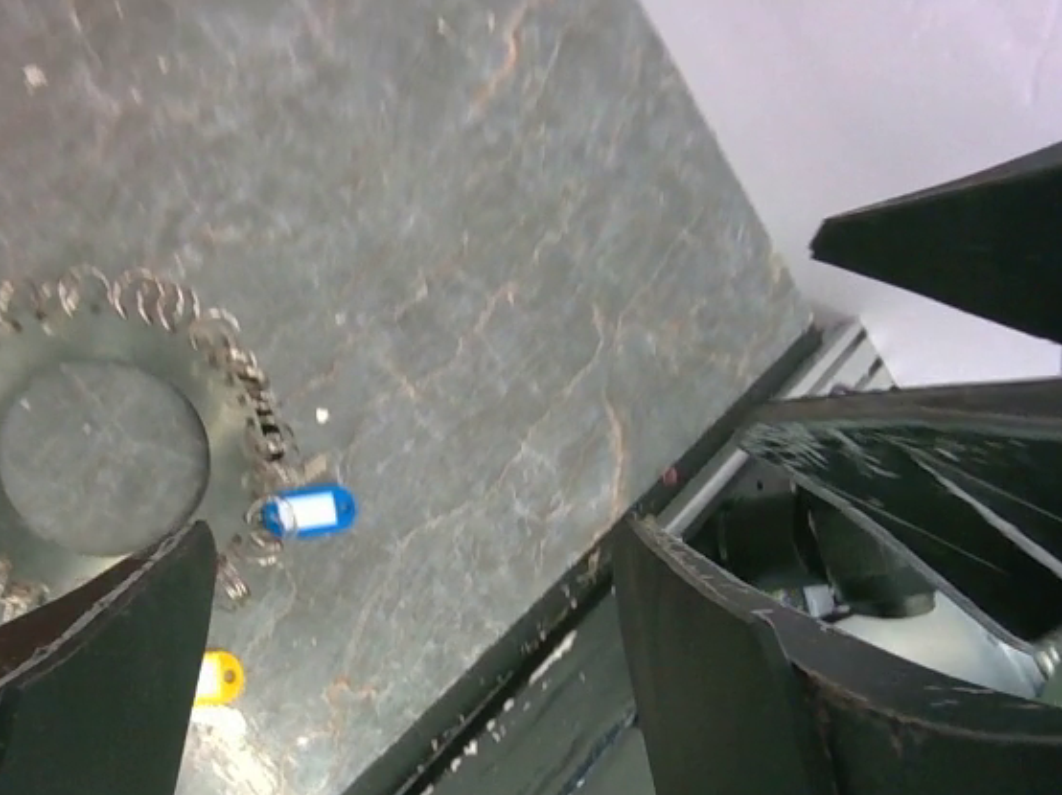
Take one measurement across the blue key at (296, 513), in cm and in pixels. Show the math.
Real size ≈ 4.8 cm
Edge pixels: (261, 520), (356, 503)
Size in pixels = √((356 − 261)² + (520 − 503)²) = 97 px
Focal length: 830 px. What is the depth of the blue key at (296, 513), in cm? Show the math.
Depth = focal length × real size ÷ size in pixels = 830 × 4.8 ÷ 97 = 41.1 cm
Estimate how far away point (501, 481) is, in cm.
47.0
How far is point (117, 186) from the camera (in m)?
0.385
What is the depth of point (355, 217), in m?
0.458
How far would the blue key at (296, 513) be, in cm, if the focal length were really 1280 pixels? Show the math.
Depth = focal length × real size ÷ size in pixels = 1280 × 4.8 ÷ 97 = 63.3 cm
